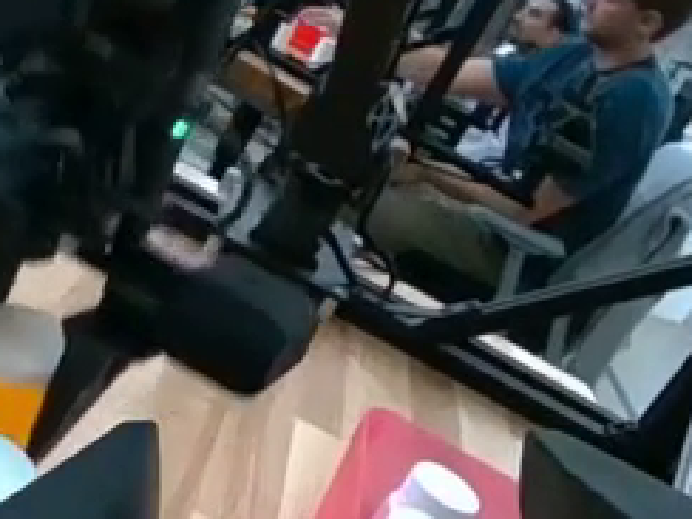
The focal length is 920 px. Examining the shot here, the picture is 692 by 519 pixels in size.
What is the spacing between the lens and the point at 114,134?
11.00 inches

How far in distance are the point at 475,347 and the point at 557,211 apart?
116.3 centimetres

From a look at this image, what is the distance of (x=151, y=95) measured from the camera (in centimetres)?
28.1

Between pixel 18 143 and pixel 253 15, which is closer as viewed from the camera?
pixel 18 143

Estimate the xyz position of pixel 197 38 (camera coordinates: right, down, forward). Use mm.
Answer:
(-46, -68, 284)

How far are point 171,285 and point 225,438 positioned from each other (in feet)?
0.791

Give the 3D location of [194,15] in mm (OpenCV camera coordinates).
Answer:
(-46, -74, 280)

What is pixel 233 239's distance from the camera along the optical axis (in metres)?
0.760

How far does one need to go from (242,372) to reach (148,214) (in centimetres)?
6.5

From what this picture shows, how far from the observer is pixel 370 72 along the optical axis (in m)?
0.647

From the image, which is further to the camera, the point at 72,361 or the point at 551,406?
the point at 551,406

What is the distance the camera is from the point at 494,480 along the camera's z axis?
0.494m

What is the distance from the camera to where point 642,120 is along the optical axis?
6.255 ft

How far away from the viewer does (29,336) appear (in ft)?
1.070

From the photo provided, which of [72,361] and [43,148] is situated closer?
[43,148]

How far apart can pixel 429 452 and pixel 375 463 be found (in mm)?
30

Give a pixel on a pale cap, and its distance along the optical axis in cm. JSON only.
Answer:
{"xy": [12, 338], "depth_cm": 32.1}

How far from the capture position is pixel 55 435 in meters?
0.325

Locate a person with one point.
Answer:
(602, 69)
